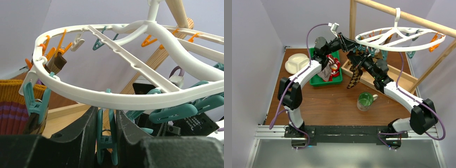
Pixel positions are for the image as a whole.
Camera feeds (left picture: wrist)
Prompt: Looking at this photo, what's the depth of the teal clip at pixel (x=105, y=140) in centimeters?
Response: 12.4cm

Prompt: Length of the straight line joining the teal clip at pixel (x=105, y=140) and point (x=160, y=33) in centimeters?
Response: 19.5cm

Prompt: Range to point (x=195, y=91) in centimeters?
Response: 13.1cm

Prompt: What distance separates point (x=160, y=33) from the camera in centimeters?
Response: 23.1cm

